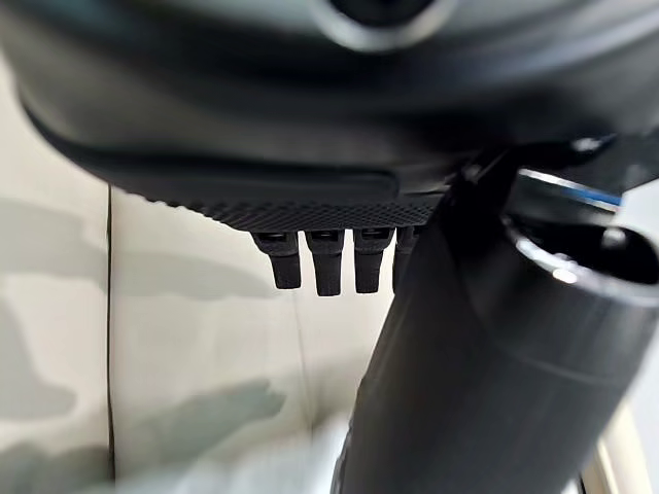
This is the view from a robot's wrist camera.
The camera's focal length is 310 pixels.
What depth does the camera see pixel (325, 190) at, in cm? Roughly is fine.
about 7 cm

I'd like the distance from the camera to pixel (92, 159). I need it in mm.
about 65 mm

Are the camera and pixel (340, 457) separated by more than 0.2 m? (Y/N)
N

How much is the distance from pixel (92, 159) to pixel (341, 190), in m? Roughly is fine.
about 0.05 m

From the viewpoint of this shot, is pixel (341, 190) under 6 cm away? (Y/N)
N

